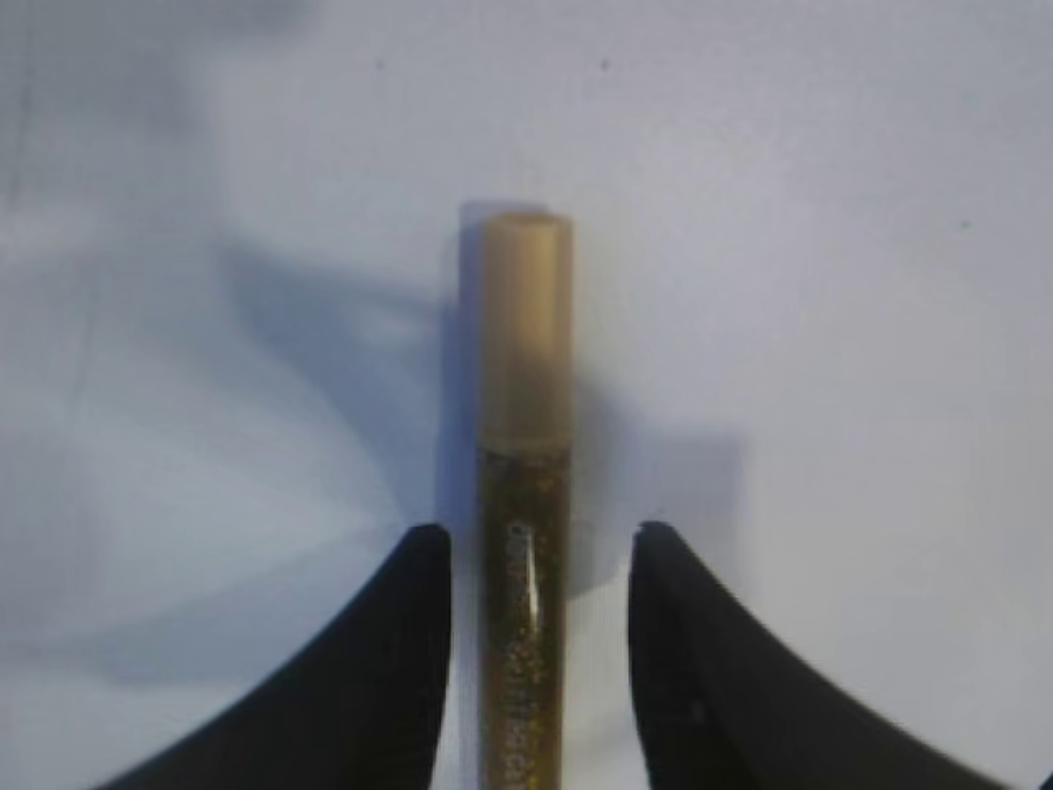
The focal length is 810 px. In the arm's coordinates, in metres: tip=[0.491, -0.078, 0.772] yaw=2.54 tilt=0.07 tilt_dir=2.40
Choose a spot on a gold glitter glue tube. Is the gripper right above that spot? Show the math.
Gold glitter glue tube: pixel (522, 494)
Where the gripper would land: (542, 580)
Gap right in the image ≈ -0.003 m
Gap up in the image ≈ 0.017 m
Image right, in the arm's axes = (cos(yaw), sin(yaw)) = (cos(2.54), sin(2.54)) = (-0.824, 0.566)
Image up, in the arm's axes = (-sin(yaw), cos(yaw)) = (-0.566, -0.824)
Move = gap right × image right + gap up × image up = -0.003 × (-0.824, 0.566) + 0.017 × (-0.566, -0.824) = (-0.007, -0.016) m
New position = tip + move = (0.491, -0.078) + (-0.007, -0.016) = (0.484, -0.094) m
Length of the move = √((-0.007)² + (-0.016)²) = 0.017 m
Lined up (within 0.02 m)? 0.017 < 0.02, so yes
